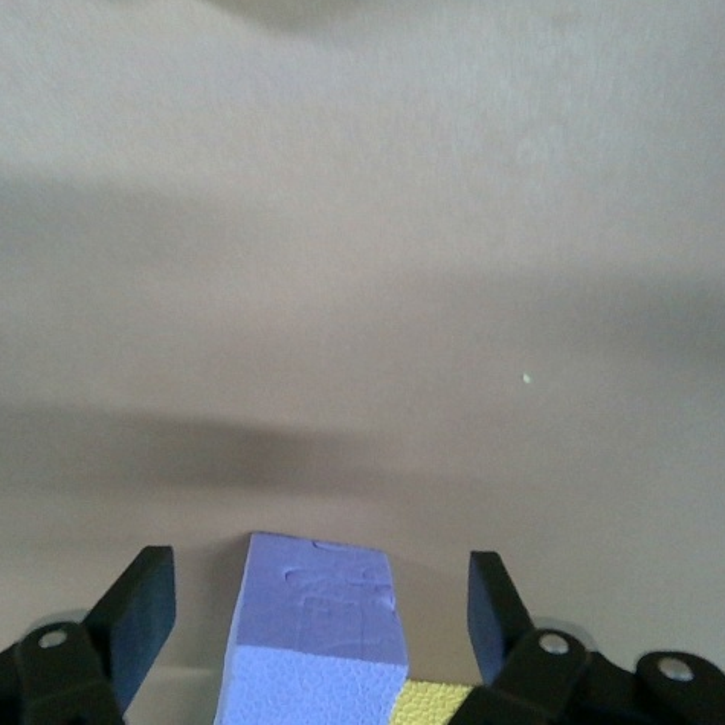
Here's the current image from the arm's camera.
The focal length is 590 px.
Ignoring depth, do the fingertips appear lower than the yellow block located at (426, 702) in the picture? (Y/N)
N

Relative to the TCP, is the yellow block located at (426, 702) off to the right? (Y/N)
Y

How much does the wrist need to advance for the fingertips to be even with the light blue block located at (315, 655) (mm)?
About 18 mm

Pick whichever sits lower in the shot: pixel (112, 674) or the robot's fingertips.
Pixel (112, 674)

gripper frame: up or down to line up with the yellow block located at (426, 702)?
Down

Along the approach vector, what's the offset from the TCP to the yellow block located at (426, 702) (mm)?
About 99 mm

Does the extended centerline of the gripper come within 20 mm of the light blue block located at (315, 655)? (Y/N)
N

